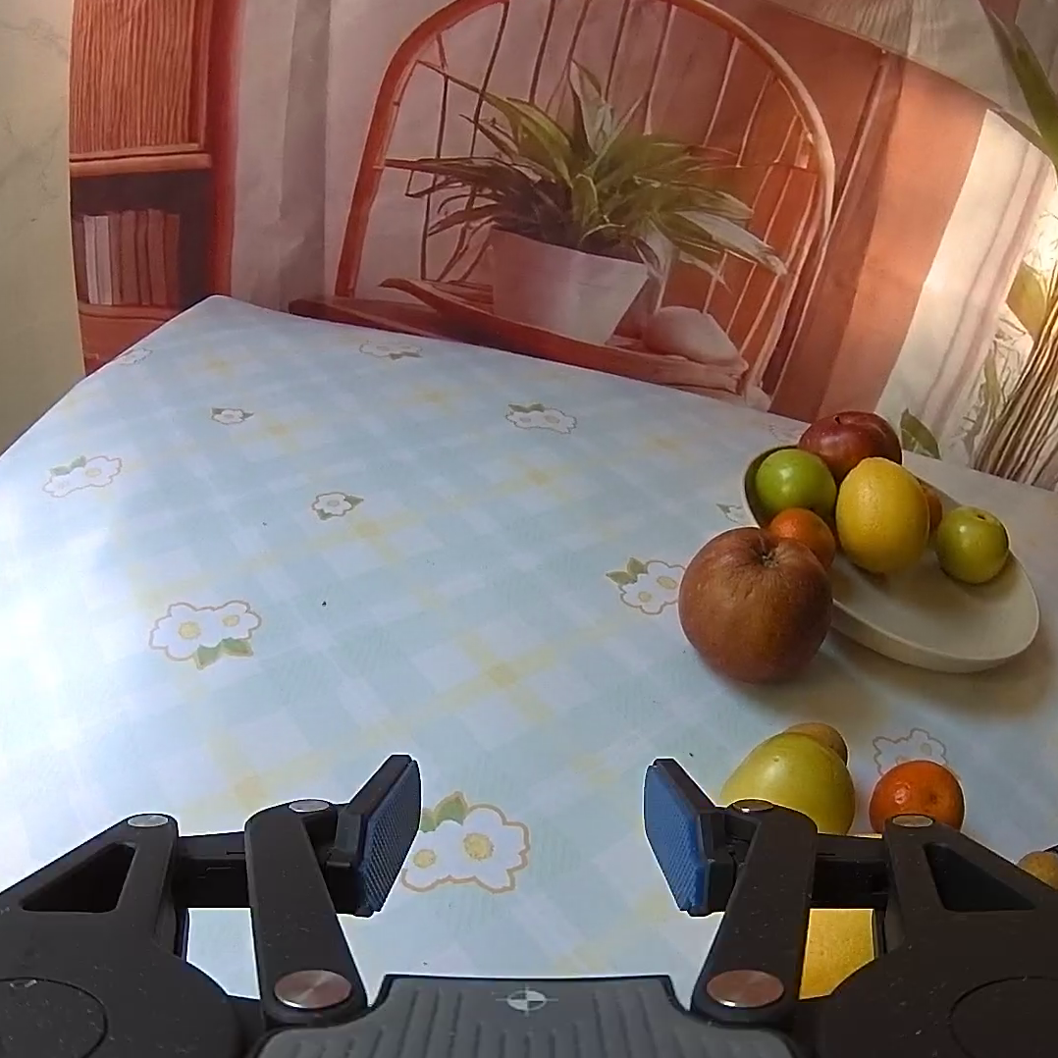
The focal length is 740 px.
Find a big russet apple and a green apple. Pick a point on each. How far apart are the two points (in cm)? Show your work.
Big russet apple: at (752, 593), depth ~ 28.0 cm
Green apple: at (971, 540), depth ~ 37.5 cm
Offset across the image ~ 17.7 cm
Depth offset = 37.5 - 28.0 = 9.5 cm
Total distance = sqrt(offset across the image**2 + depth offset**2) = sqrt(17.7**2 + 9.5**2) = 20.1 cm
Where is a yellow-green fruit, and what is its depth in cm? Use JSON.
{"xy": [790, 769], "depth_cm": 21.9}
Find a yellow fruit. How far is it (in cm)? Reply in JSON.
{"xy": [883, 513], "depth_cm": 34.9}
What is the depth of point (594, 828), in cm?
24.2
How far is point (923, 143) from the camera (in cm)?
47.0
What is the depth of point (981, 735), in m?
0.304
